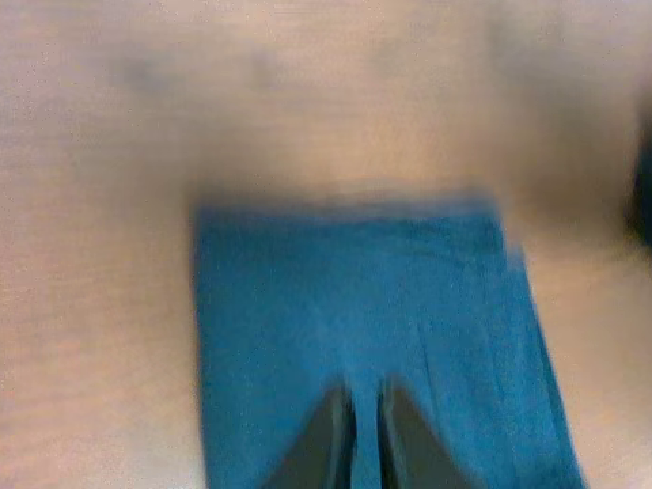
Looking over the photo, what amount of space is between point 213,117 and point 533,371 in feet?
1.049

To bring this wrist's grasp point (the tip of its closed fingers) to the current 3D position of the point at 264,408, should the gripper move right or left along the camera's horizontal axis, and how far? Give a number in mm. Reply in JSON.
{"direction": "left", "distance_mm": 48}

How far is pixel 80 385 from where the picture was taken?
0.898 ft

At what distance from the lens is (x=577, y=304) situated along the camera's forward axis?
1.208 ft

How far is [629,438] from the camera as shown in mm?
342

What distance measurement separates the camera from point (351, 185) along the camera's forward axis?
1.157ft

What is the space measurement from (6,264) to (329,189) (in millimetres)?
214

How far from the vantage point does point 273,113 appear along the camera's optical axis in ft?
1.165

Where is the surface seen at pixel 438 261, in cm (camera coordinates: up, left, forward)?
(-1.4, -9.1, 35.0)

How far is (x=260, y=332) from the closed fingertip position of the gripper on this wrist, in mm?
217

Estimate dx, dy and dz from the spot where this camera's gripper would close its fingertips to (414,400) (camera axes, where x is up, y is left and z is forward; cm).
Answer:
(-7.8, -5.7, 21.9)

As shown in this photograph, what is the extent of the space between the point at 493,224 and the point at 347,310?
0.505 ft

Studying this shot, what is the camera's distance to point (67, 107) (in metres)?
0.320

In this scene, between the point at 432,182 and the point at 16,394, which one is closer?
the point at 16,394

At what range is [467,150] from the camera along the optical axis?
38.9 cm

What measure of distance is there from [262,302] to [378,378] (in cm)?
9.8

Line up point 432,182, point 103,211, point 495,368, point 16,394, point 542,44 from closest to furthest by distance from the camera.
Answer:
point 16,394, point 103,211, point 495,368, point 432,182, point 542,44

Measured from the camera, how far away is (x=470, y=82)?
1.355ft

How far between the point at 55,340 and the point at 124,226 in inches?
3.15

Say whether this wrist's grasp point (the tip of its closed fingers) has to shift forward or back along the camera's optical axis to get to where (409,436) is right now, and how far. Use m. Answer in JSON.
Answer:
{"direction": "back", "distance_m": 0.026}

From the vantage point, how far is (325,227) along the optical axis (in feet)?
1.105

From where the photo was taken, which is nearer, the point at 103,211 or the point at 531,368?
the point at 103,211

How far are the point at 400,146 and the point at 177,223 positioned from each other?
189mm

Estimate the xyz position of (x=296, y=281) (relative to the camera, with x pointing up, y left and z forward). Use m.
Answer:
(-0.027, 0.020, 0.320)

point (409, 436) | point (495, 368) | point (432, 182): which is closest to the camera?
point (409, 436)

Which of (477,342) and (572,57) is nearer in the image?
(477,342)

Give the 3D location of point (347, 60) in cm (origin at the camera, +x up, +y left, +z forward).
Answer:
(16.1, -1.9, 38.6)
